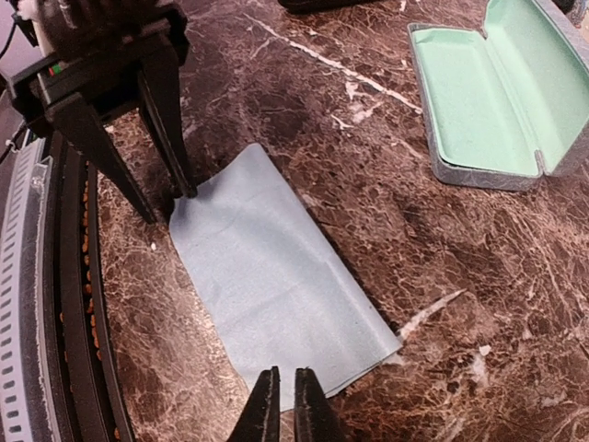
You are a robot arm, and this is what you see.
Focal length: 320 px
Q1. How far in the gripper's pointing direction does the light blue cloth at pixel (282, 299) lie beyond the fingertips (inches)? Roughly is fine.
A1. 2 in

